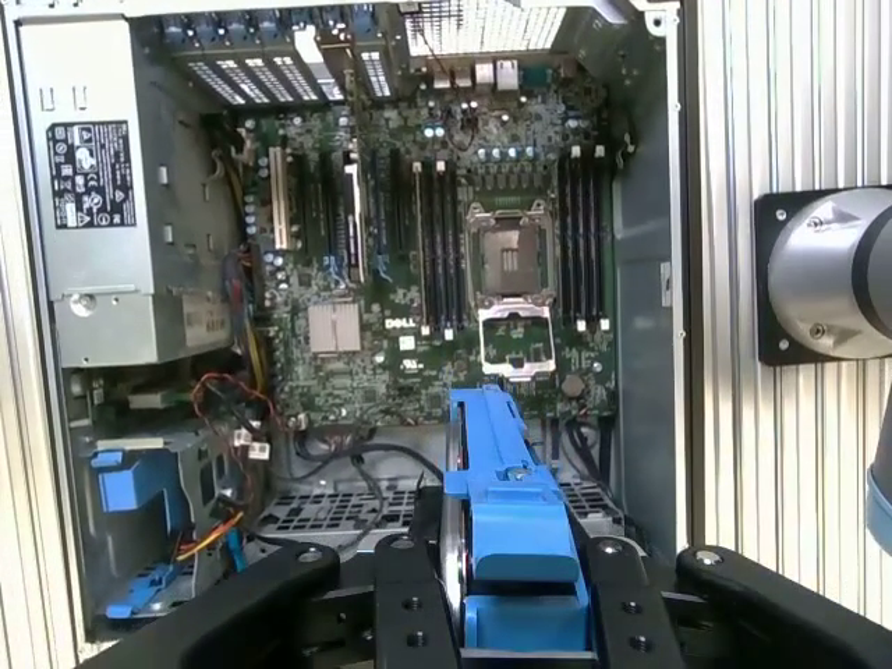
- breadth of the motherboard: 12 in
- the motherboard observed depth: 19 in
